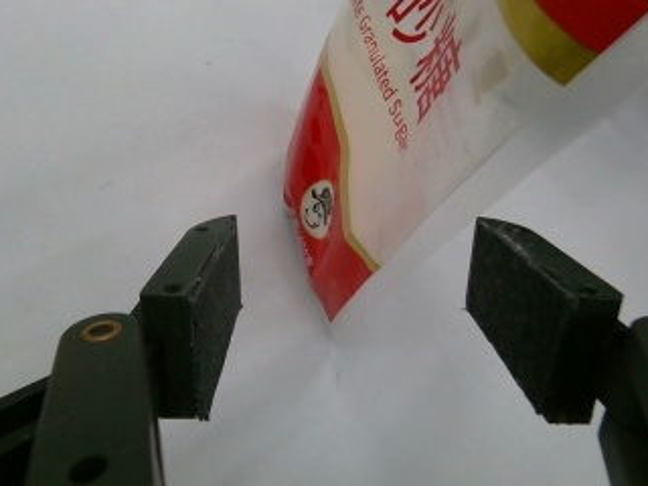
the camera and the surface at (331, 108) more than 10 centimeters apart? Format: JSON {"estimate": true}
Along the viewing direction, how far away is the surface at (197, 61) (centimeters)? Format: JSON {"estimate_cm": 23.9}
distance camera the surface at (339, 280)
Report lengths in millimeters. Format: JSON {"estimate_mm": 156}
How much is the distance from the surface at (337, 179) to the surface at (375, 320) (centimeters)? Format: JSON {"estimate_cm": 7.4}
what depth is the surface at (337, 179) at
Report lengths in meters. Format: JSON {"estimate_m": 0.156}
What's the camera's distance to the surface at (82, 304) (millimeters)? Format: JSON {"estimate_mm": 164}
